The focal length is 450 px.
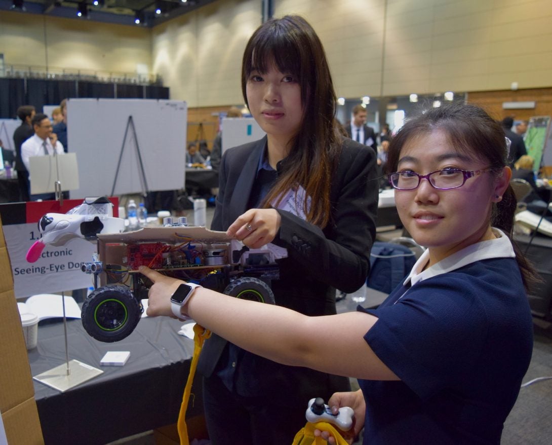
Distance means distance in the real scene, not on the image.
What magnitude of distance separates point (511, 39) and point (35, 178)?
861 centimetres

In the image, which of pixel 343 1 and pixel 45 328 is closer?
pixel 45 328

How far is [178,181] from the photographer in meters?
3.58

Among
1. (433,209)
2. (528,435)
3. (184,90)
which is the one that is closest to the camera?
(433,209)

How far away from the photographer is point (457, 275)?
62 centimetres

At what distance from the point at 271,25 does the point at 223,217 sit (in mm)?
422

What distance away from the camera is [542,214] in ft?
12.3

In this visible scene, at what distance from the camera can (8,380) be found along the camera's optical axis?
760 millimetres

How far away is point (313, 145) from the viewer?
0.95 meters

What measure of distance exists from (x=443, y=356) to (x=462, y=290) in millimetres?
88

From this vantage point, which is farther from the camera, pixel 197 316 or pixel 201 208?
pixel 201 208

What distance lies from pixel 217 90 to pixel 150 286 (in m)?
16.6

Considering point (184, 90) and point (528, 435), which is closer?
point (528, 435)

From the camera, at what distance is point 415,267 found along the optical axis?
2.73 ft

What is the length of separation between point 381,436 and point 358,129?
6.63m

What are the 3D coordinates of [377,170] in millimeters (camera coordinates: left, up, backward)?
(-221, 113, -985)

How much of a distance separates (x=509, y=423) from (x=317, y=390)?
1.98m

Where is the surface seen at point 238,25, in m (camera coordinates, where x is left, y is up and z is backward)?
(1.22, 6.48, -14.88)

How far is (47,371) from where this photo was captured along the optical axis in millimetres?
1374

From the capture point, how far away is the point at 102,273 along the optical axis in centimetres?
70

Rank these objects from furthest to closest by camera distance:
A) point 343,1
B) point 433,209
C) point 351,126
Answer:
point 343,1, point 351,126, point 433,209

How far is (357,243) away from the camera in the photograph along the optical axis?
901mm

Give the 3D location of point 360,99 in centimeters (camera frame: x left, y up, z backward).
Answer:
(-210, 305, -1120)
